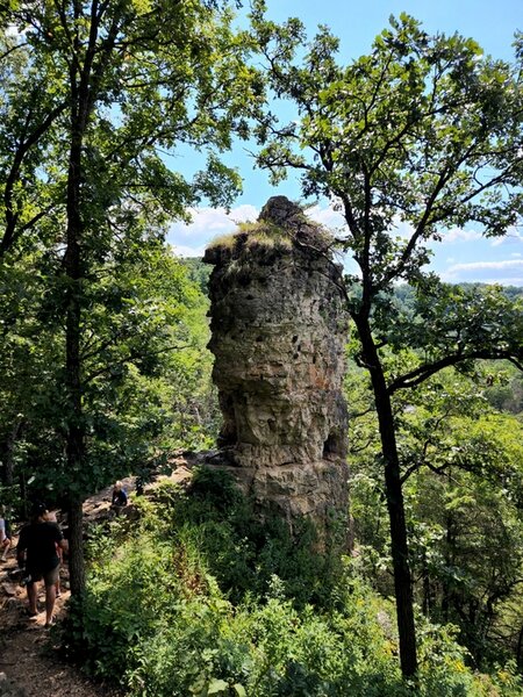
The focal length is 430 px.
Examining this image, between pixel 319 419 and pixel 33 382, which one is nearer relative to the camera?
pixel 33 382

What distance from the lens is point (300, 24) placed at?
6676 mm

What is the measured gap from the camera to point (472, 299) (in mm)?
5676

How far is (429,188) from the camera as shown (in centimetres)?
646

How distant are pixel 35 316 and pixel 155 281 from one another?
3.94 metres

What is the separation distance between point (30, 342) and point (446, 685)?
329 inches

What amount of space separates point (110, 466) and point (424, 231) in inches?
216

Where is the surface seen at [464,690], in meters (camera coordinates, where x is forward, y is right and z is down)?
(6.35, 2.97, 5.02)

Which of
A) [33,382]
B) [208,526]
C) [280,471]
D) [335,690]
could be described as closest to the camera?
[335,690]

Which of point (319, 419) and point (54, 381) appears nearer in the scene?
point (54, 381)

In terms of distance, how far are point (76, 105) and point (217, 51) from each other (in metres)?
3.42

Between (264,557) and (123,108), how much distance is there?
9620mm

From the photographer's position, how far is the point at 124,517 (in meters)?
9.34

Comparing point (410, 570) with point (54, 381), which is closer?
point (54, 381)

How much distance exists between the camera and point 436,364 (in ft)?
19.6

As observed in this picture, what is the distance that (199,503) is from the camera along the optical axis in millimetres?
10148

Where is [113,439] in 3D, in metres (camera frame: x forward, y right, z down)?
(5.50, -1.88, 1.16)

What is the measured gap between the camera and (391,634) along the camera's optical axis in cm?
1023

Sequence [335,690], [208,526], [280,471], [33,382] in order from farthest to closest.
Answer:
[280,471] > [208,526] > [33,382] > [335,690]

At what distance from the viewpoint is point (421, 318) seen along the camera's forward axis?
19.9ft

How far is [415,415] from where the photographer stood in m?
9.92

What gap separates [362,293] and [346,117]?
2.47 m

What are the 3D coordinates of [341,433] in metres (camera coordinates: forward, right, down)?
(13.17, 2.42, 2.60)
